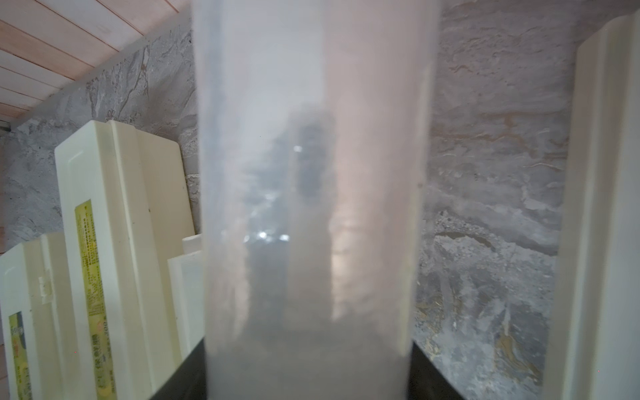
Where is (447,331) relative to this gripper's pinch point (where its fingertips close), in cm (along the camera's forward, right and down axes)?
(8.5, 11.2, 5.0)

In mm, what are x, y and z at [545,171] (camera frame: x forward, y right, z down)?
(159, 171, -17)

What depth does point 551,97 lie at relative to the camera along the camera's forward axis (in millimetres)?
159

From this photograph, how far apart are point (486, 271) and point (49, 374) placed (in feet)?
1.48

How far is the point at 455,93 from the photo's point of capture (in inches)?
7.10

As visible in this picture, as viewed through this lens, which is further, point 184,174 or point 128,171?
point 184,174

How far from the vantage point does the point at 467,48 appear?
178mm

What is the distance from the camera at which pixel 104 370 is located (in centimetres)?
20.0

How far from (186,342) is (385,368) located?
197 millimetres

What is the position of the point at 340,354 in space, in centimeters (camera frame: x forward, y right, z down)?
(6.0, 0.9, 3.9)

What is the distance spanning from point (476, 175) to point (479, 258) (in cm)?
6.0

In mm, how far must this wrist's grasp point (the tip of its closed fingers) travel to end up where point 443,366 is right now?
159

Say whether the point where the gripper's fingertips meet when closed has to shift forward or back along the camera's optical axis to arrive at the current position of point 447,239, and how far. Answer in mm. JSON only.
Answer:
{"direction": "forward", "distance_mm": 85}

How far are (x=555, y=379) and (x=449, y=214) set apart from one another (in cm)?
12.2

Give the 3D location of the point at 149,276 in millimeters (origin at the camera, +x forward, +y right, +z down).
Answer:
(206, -145, 69)

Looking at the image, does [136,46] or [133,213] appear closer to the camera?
[133,213]

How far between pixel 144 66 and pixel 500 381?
513 mm

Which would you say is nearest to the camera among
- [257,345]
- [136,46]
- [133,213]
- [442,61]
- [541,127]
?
[257,345]

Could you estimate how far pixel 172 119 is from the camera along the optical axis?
11.86 inches

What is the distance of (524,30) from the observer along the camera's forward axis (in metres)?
0.17

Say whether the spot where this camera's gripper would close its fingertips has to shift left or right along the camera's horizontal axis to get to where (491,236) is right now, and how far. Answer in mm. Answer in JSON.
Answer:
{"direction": "right", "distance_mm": 140}

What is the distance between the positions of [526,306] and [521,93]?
0.15 metres

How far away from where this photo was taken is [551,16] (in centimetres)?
16.0

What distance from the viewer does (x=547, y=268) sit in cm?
15.8

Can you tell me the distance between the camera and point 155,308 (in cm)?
20.4

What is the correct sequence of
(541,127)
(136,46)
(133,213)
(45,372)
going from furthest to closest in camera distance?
(136,46) > (45,372) > (133,213) > (541,127)

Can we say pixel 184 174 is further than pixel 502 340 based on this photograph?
Yes
